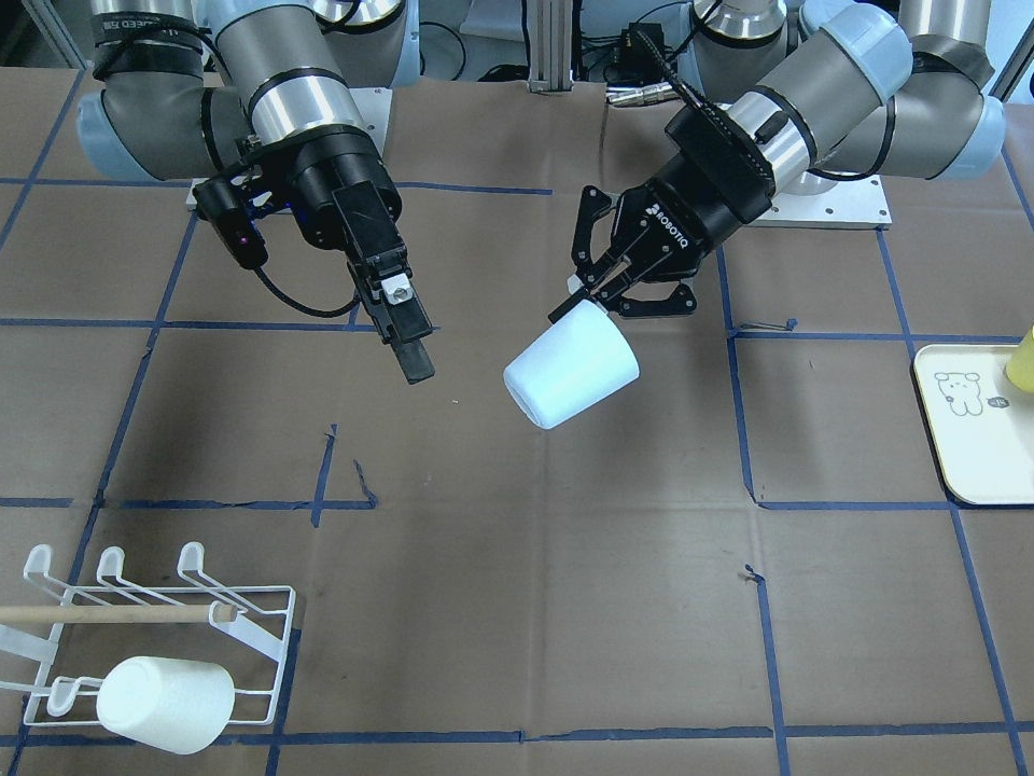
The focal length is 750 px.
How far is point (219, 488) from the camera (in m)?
0.846
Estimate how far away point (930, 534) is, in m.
0.863
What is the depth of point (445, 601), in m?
0.796
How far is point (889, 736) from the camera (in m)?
0.752
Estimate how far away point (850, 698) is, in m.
0.767
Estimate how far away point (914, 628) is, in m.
0.804
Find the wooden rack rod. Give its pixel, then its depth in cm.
(212, 611), 60.7 cm
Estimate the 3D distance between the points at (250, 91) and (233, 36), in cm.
4.3
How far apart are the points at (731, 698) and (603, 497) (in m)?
0.252
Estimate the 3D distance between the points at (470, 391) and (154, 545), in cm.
37.9
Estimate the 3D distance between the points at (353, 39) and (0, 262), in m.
0.564
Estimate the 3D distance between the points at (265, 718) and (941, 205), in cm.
109.2
